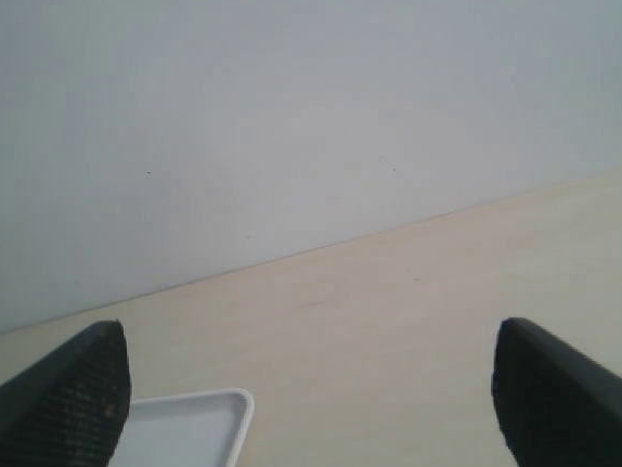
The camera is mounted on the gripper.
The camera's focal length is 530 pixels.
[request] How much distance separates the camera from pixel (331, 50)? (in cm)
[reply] around 61.9 cm
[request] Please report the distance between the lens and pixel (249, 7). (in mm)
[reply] around 596 mm
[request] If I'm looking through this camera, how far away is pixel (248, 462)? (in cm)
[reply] around 41.8 cm
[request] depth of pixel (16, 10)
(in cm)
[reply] around 59.1 cm
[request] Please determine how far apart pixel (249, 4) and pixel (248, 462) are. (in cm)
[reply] around 46.8 cm
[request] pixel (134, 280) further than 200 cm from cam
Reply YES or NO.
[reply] NO
